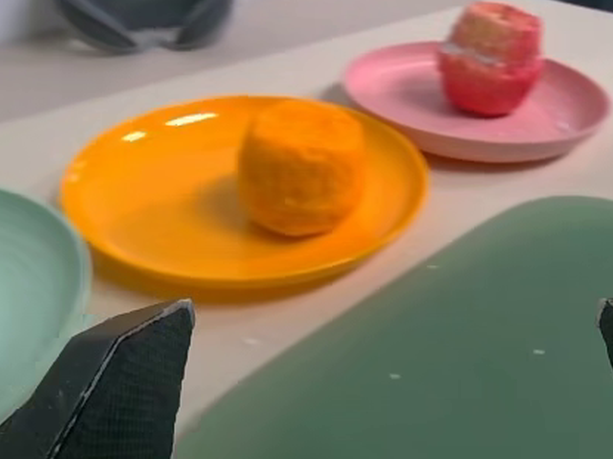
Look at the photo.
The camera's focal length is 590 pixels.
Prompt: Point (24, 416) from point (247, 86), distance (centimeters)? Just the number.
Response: 44.0

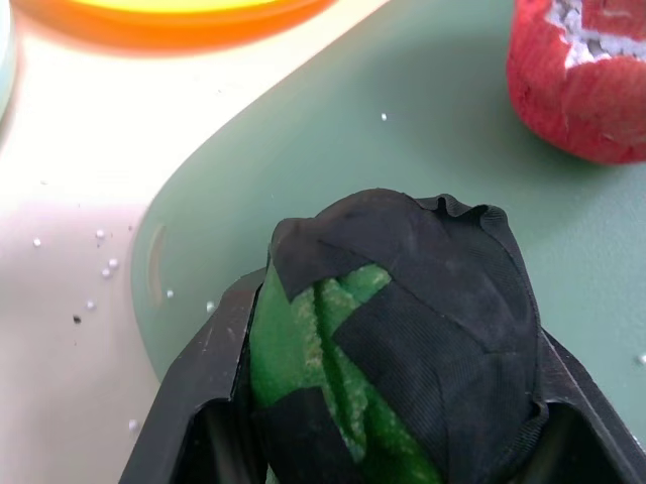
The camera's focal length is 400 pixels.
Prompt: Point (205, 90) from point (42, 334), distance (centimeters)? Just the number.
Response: 10.0

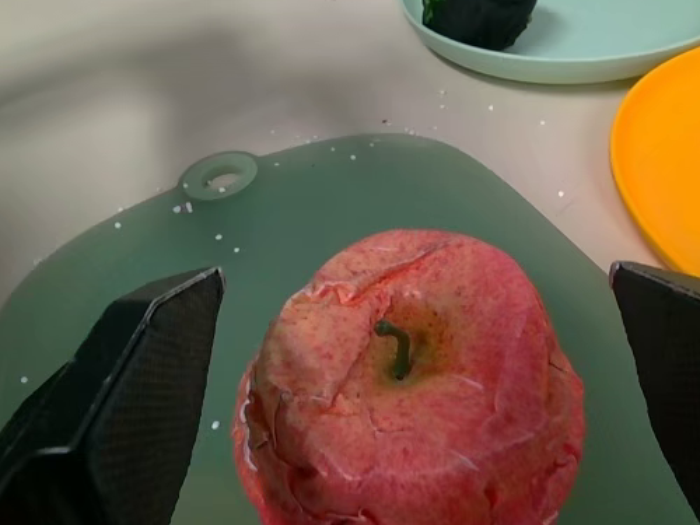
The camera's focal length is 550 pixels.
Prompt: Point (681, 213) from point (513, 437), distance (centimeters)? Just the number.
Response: 14.8

